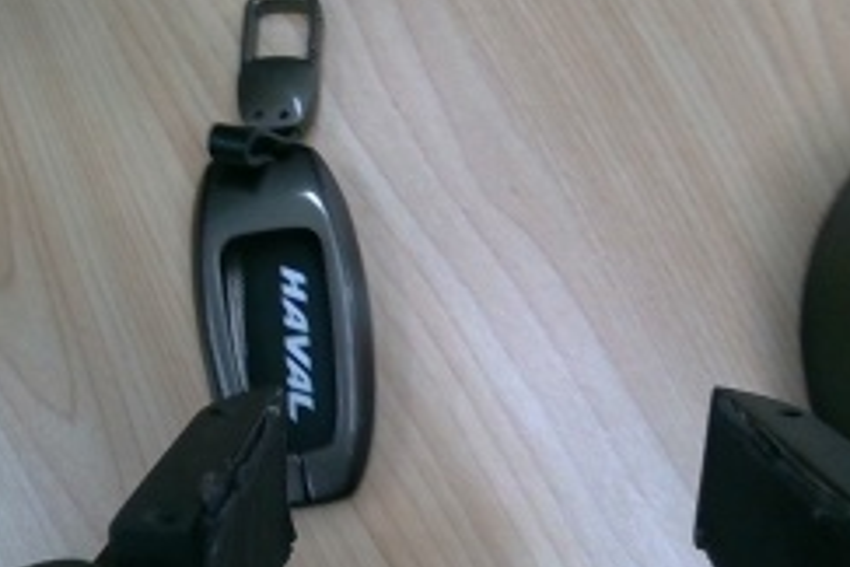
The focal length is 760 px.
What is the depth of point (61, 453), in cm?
19.3
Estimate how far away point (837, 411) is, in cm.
18.5
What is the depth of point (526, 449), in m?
0.195
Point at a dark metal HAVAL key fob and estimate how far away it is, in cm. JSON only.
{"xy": [278, 267], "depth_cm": 18.3}
